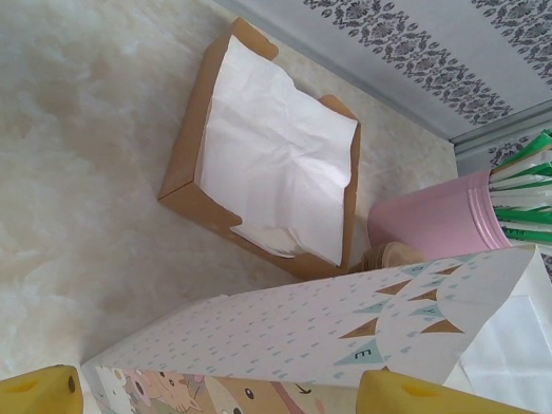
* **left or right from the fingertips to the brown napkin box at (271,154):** Right
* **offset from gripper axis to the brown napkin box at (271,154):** 5.3 cm to the right, 3.9 cm down
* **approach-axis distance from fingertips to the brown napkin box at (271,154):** 35.0 cm
